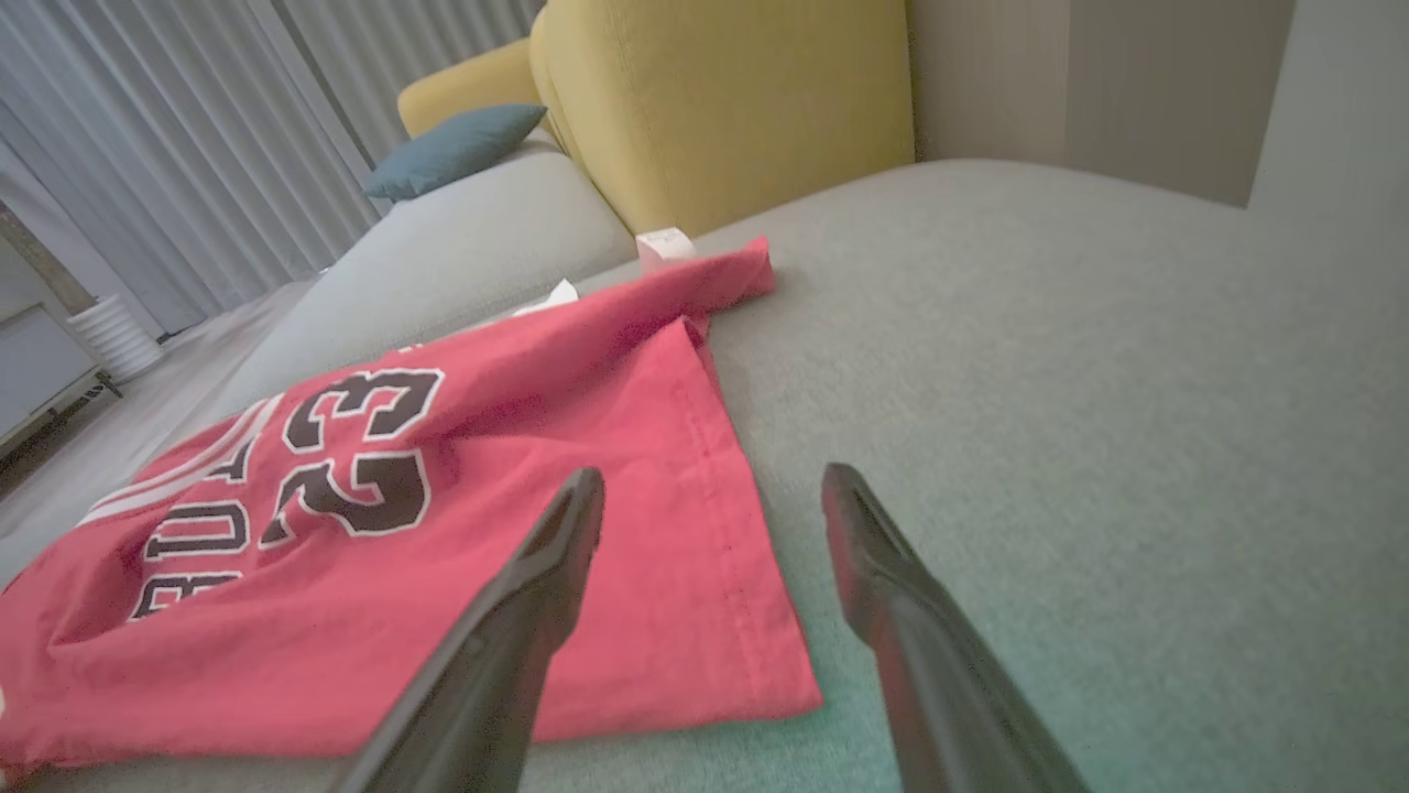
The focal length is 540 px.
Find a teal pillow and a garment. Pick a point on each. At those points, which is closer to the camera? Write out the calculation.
Teal pillow: at (477, 136), depth ≈ 151.4 cm
Garment: at (227, 620), depth ≈ 18.8 cm
Comparison: 18.8 < 151.4
Closer to the camera: garment
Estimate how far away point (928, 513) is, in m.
0.174
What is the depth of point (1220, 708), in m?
0.117
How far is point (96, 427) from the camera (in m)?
2.119
